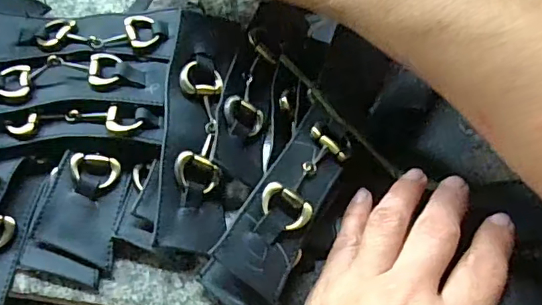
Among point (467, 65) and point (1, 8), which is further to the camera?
point (1, 8)

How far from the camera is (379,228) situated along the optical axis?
0.248 m

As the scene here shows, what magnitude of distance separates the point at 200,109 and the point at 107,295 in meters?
0.106

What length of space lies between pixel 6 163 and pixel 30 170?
0.012 meters

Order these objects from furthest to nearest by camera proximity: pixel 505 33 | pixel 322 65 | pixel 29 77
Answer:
pixel 322 65, pixel 29 77, pixel 505 33

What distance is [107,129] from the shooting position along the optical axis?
0.844 feet

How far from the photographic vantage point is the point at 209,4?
13.19 inches

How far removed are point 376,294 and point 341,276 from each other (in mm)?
21

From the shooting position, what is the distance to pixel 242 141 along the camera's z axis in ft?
0.900

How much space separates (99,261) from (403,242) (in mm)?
147

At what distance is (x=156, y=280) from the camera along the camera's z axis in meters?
0.249

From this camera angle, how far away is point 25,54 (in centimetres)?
28.1

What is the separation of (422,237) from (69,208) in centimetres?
17.2

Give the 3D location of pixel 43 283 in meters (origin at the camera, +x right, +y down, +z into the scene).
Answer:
(-0.115, 0.066, 0.243)

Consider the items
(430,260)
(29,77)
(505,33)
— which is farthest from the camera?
(29,77)

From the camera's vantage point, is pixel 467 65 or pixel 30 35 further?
pixel 30 35

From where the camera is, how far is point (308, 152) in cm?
27.4

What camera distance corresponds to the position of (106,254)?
247 millimetres

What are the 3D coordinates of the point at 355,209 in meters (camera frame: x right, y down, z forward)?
(0.044, 0.031, 0.278)

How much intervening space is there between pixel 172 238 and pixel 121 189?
42mm

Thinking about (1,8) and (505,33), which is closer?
(505,33)

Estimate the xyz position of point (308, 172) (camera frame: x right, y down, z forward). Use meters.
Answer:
(0.018, 0.010, 0.266)

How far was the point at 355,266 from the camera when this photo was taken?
0.806 feet
